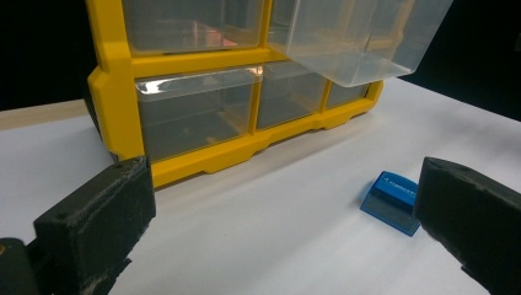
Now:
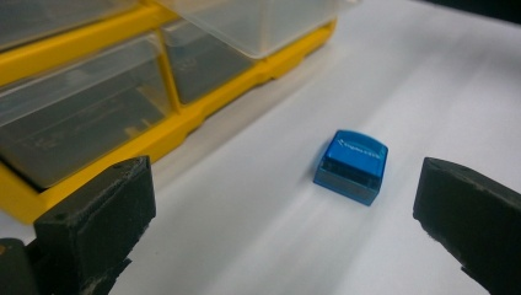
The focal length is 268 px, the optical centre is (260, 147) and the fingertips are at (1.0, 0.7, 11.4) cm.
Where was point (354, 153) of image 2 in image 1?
[398, 190]
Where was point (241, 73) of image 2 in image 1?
[302, 117]
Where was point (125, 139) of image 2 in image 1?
[205, 144]
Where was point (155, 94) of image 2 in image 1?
[234, 117]
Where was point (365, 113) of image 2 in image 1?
[404, 167]
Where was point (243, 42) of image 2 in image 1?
[336, 77]
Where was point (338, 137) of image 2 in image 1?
[384, 176]
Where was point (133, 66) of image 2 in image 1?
[242, 84]
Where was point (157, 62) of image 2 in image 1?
[253, 87]
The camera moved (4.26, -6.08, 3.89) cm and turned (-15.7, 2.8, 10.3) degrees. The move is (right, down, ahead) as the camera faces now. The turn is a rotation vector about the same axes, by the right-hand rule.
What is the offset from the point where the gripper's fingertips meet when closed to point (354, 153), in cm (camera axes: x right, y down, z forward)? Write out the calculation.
Same point in image 1: (398, 190)
Lens distortion: small
Without the rotation = (398, 190) rotated by (15.7, -2.8, -10.3) degrees = (381, 92)
Shift in y = 92 − 153 = -61 px
Pixels from centre = 92 − 147 = -55 px
Depth = (focal length × move down − pixels from centre × move ahead) / shift = (268 × (-6.08) − (-55) × 3.89) / (-61) = (-1629.44 − (-213.95)) / (-61) = -1415.49 / (-61) = 23.2 cm
Right of the camera = (x − centre x) × depth / focal length = (354 − 260) × 23.2 / 268 = 8.1 cm
Down from the camera = (y − centre y) × depth / focal length = (153 − 147) × 23.2 / 268 = 0.5 cm
From the fingertips = (right, down, depth) − fingertips = (8.1, 0.5, 23.2) − (1.0, 0.7, 11.4) = (7.1, -0.2, 11.8) cm
Between the fingers? no
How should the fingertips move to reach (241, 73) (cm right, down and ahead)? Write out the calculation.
Same point in image 1: (302, 117)
Lens distortion: small
Without the rotation = (302, 117) rotated by (15.7, -2.8, -10.3) degrees = (278, 32)
Shift in y = 32 − 73 = -41 px
Pixels from centre = 32 − 147 = -115 px
Depth = (focal length × move down − pixels from centre × move ahead) / shift = (268 × (-6.08) − (-115) × 3.89) / (-41) = (-1629.44 − (-447.35)) / (-41) = -1182.09 / (-41) = 28.8 cm
Right of the camera ≈ -2.1 cm
Down from the camera ≈ -8.1 cm
From the fingertips = (right, down, depth) − fingertips = (-2.1, -8.1, 28.8) − (1.0, 0.7, 11.4) = (-3.1, -8.8, 17.4) cm
Between the fingers? no
